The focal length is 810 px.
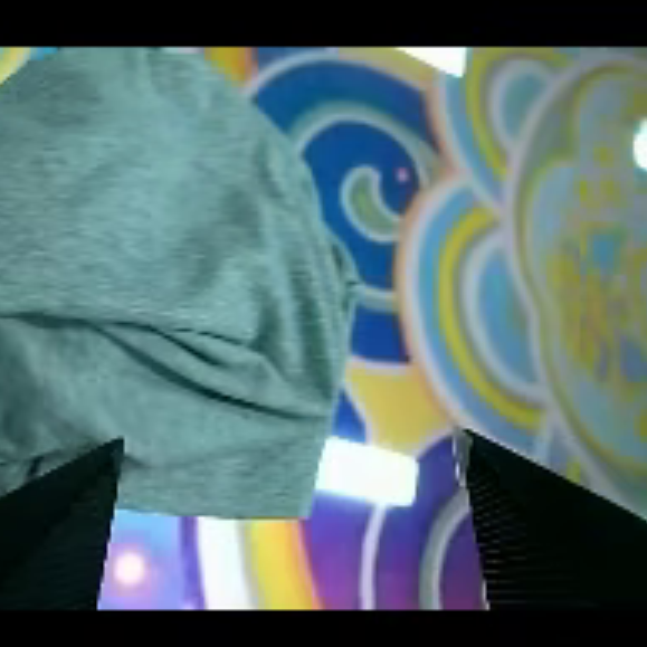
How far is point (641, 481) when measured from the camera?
509mm

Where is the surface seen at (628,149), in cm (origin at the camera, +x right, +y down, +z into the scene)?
(22.0, -12.6, 59.4)

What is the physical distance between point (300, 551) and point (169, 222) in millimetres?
169

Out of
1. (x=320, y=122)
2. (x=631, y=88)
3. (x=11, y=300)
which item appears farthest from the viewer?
(x=631, y=88)

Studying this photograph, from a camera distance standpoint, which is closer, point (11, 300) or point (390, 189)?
point (11, 300)

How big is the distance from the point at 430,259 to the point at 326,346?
0.348ft

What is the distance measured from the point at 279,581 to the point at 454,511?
11.0 centimetres

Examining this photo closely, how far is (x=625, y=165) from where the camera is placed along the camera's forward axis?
58.7 centimetres

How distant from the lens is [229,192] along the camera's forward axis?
40.9 centimetres

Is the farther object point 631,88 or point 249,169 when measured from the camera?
point 631,88

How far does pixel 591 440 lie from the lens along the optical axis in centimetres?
49.7

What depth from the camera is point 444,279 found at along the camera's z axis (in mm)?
476

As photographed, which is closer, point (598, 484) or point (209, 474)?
point (209, 474)

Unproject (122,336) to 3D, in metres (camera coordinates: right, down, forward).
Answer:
(-0.087, 0.006, 0.346)

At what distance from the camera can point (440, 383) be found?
17.84 inches

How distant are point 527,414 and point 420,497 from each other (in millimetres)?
95

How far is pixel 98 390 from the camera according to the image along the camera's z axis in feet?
1.095

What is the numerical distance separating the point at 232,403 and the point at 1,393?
104 mm

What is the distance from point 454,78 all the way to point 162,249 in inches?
10.02

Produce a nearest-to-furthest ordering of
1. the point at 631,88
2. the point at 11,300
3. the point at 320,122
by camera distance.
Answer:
1. the point at 11,300
2. the point at 320,122
3. the point at 631,88

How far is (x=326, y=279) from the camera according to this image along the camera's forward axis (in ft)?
1.392

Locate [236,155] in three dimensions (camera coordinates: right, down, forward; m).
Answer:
(-0.045, -0.087, 0.418)

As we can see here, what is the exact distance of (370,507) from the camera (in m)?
0.409
